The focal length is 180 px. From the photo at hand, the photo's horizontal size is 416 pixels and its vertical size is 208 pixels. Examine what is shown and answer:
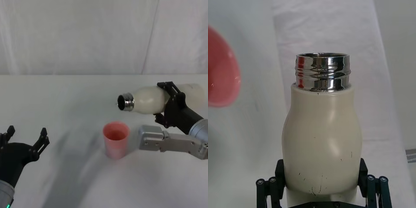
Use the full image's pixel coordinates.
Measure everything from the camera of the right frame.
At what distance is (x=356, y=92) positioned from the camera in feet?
1.74

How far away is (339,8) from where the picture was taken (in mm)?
561

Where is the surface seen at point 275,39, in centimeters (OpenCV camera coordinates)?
(-10.9, -18.9, 52.2)

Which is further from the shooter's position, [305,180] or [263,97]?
[263,97]

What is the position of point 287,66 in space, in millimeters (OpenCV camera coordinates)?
(-79, -124, 587)

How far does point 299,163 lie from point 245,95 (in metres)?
0.23

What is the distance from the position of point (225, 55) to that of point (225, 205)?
0.19 meters

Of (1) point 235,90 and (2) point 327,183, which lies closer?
(2) point 327,183

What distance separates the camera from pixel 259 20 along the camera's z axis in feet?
1.46

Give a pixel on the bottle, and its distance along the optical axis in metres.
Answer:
[321,145], 0.129 metres

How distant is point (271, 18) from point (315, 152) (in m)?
0.51

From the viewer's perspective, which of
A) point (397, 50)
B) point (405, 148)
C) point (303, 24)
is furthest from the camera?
point (397, 50)

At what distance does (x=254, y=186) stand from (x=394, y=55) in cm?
74.1

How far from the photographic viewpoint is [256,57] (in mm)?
391

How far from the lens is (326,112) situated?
0.410ft

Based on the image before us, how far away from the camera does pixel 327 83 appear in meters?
0.12

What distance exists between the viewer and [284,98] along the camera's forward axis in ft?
1.65

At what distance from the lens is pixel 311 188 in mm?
140
